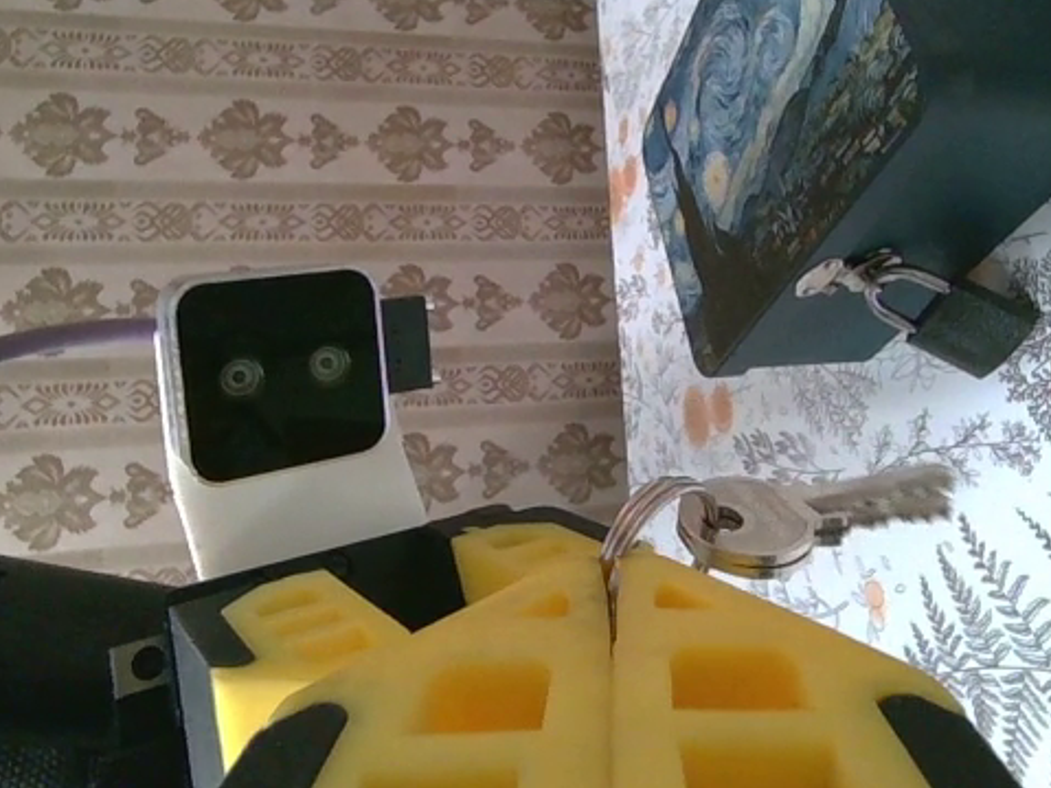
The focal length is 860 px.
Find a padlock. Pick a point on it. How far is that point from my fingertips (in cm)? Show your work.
Where the fingertips would meet: at (609, 600), depth: about 9.3 cm
Padlock: at (970, 328), depth: about 27.5 cm
Forward = object depth - fingertip depth = 27.5 - 9.3 = 18.2 cm
Right of the fingertips: about 11.9 cm
Down from the fingertips: about -1.8 cm
Straight-line distance = sqrt(forward^2 + right^2 + down^2) = sqrt(18.2^2 + 11.9^2 + (-1.8)^2) = 21.8 cm
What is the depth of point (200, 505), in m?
0.17
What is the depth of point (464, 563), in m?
0.17
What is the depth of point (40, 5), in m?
0.69
